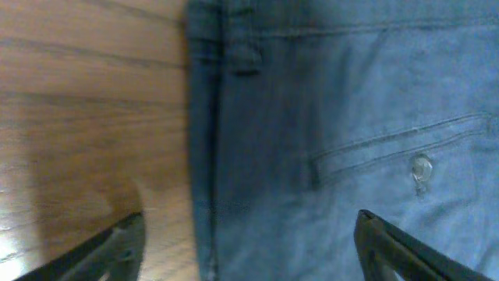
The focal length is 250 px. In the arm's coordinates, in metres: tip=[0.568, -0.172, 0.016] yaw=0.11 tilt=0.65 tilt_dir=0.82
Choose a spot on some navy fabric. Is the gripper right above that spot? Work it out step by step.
Navy fabric: at (344, 87)
Spot straight below the gripper: (219, 213)
Error right in the picture ≈ 0.076 m
Error up in the picture ≈ 0.065 m
Picture right, in the arm's axes = (cos(yaw), sin(yaw)) = (cos(0.11), sin(0.11)) = (0.994, 0.110)
Picture up, in the arm's axes = (-sin(yaw), cos(yaw)) = (-0.110, 0.994)
Move = error right × picture right + error up × picture up = 0.076 × (0.994, 0.110) + 0.065 × (-0.110, 0.994) = (0.068, 0.073) m
Goal = tip + move = (0.568, -0.172) + (0.068, 0.073) = (0.636, -0.099) m
Distance to move = √(0.068² + 0.073²) = 0.100 m
Lined up (within 0.02 m)? 0.100 ≥ 0.02, so no
